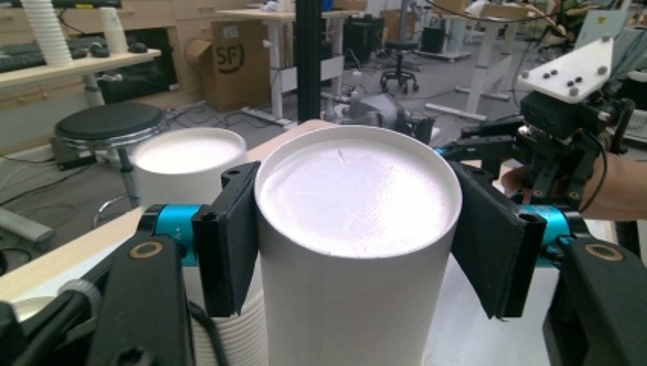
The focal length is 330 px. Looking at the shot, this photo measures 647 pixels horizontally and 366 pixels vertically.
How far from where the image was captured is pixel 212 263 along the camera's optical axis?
2.80 inches

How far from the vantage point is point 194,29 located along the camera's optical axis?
8.418ft

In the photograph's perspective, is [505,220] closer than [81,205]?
Yes

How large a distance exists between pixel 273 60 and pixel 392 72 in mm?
1556

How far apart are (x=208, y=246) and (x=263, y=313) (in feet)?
0.51

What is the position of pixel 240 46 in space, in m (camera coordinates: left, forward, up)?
(0.629, 2.487, 1.029)

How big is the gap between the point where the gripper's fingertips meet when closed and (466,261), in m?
0.04

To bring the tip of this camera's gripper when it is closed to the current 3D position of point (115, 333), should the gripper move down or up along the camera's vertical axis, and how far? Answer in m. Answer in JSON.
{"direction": "down", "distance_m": 0.020}

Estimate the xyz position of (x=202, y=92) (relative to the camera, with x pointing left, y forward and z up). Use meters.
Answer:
(1.025, 2.784, 0.765)

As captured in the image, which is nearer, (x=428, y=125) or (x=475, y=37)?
(x=428, y=125)

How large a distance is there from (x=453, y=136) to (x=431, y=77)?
168.9 centimetres

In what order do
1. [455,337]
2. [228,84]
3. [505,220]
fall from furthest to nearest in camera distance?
[228,84] → [455,337] → [505,220]

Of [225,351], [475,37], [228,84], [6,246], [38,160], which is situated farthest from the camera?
[475,37]

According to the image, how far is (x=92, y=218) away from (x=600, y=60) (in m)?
1.72

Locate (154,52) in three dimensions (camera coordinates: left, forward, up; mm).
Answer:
(754, 1468, 582)

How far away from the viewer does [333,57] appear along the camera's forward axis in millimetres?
2684

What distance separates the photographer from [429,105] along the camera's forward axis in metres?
2.80

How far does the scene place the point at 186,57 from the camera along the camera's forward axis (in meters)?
2.56

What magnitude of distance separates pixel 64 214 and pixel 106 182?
0.910 ft

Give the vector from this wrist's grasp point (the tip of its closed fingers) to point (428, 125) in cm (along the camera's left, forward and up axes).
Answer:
(-60.6, 184.3, 34.0)

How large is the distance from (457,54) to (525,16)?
2.33 m

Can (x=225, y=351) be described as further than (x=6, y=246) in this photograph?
No

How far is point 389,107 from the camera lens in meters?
2.04

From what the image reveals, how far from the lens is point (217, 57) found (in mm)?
2424

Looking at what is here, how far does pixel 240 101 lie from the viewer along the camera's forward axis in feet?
8.80

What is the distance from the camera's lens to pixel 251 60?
258.8 cm

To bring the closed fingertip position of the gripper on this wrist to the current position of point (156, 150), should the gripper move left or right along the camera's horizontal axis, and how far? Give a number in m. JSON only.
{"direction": "left", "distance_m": 0.095}
